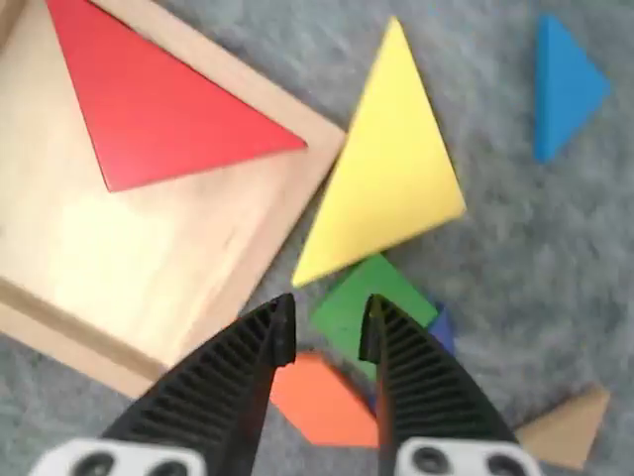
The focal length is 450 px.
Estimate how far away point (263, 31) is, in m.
0.155
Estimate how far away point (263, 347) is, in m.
0.105
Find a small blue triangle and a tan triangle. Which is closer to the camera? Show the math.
Small blue triangle: pixel (565, 84), depth ≈ 15.5 cm
Tan triangle: pixel (565, 431), depth ≈ 17.9 cm
Comparison: 15.5 < 17.9
Closer: small blue triangle
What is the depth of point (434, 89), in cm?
16.1
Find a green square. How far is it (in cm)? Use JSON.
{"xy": [396, 292], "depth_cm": 16.5}
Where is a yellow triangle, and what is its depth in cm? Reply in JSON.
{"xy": [390, 189], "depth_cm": 15.7}
